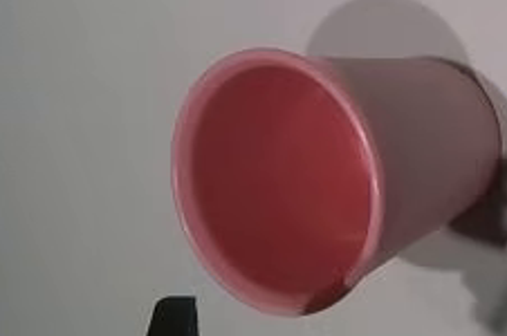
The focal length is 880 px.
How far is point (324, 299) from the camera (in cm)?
21.7
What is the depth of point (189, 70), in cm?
35.3
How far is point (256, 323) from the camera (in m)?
0.34
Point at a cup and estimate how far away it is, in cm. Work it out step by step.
Pixel: (315, 164)
Endpoints: (173, 176), (480, 193)
Span in the image = √((480 − 173)² + (193 − 176)²) = 307 px
Physical span ≈ 9.1 cm
Depth = focal length × physical span ÷ span in the image = 880 × 9.1 ÷ 307 = 26.1 cm
